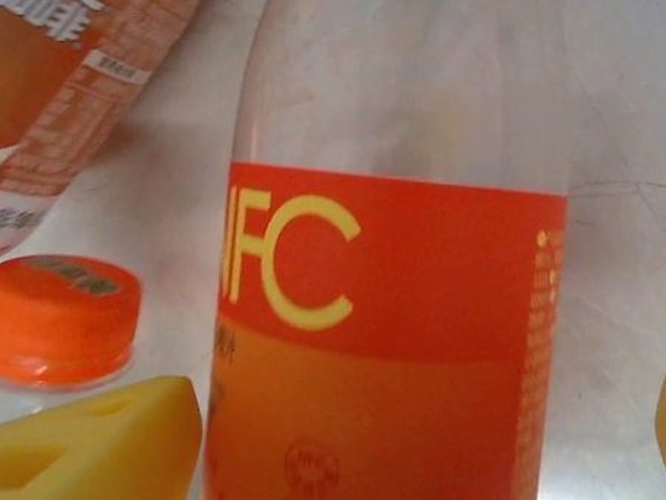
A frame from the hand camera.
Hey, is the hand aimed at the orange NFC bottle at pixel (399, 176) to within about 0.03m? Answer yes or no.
no
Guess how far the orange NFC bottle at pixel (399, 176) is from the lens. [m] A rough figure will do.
0.08m
